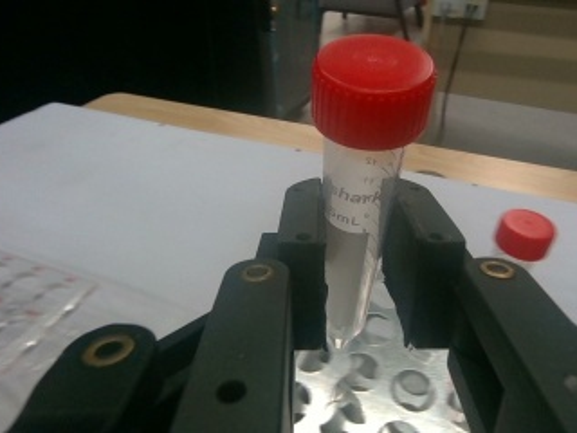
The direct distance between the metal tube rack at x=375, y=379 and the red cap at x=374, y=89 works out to 14 centimeters.
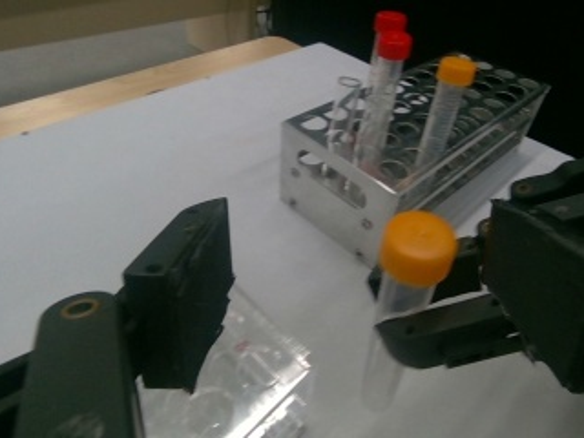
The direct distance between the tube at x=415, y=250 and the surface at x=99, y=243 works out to 25 centimeters.
